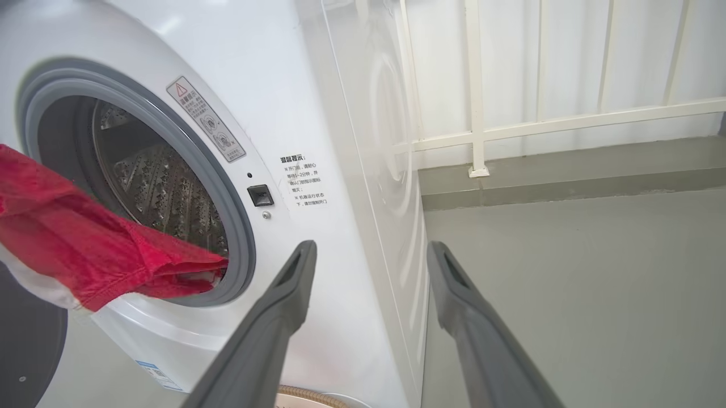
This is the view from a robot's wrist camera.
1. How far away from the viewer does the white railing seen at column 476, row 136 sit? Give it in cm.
96.9 cm.
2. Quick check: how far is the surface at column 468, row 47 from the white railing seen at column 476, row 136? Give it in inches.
11.4 in.
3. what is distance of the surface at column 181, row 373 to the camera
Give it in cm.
52.9 cm.
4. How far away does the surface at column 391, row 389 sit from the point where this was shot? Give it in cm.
36.7 cm.
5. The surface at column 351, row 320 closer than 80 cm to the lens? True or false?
True.
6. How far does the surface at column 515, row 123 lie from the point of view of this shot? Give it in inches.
39.6 in.
